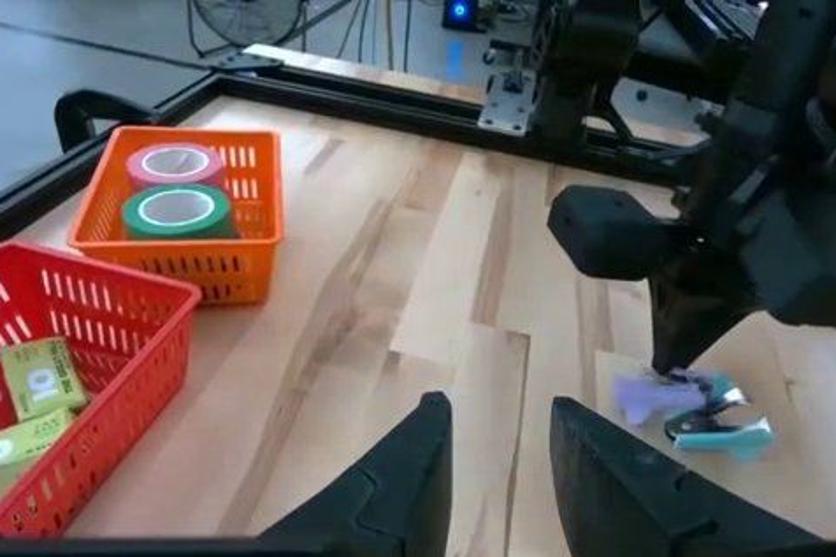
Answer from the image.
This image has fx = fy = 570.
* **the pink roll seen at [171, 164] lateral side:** Left.
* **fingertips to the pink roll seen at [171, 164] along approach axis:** 13.1 in.
